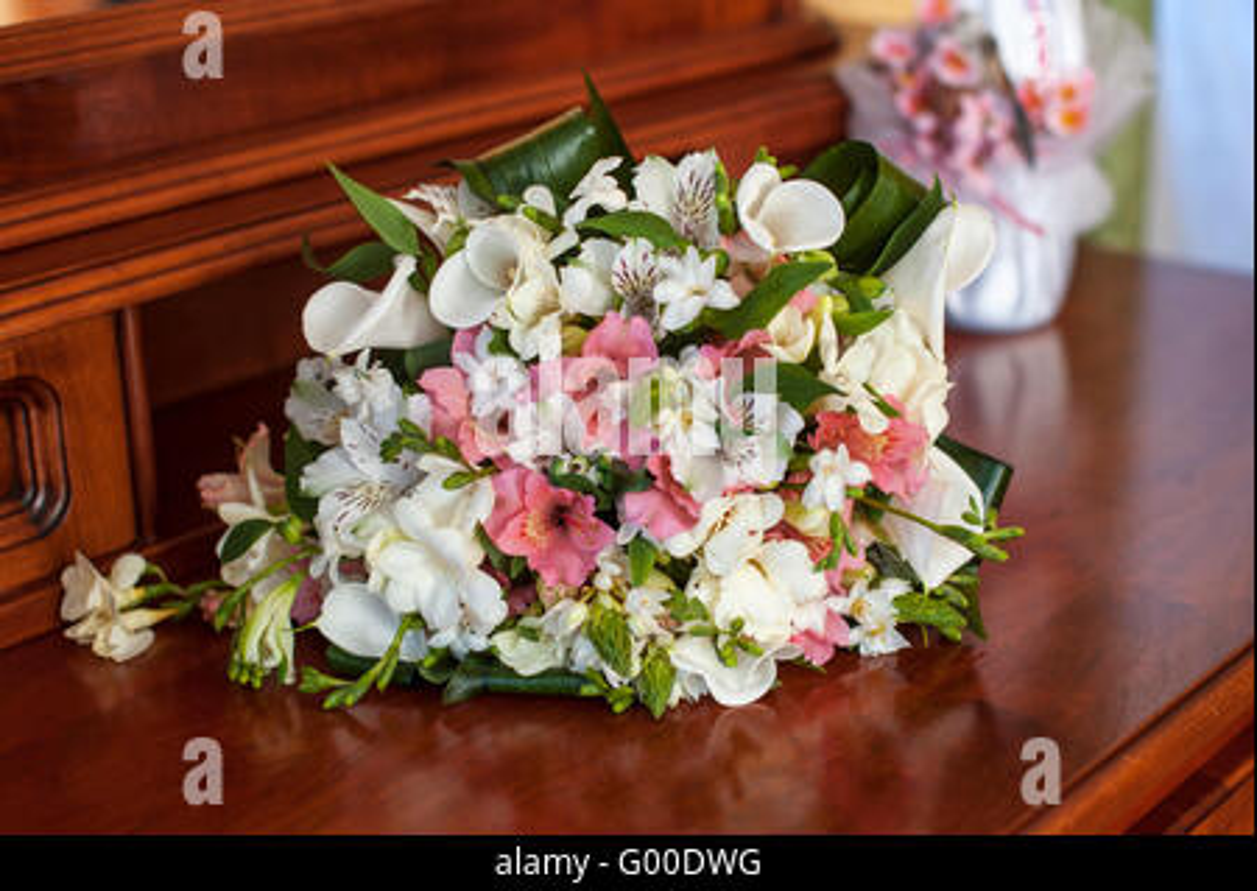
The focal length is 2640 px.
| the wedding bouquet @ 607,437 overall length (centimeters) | 37 |
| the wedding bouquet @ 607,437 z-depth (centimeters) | 103 |
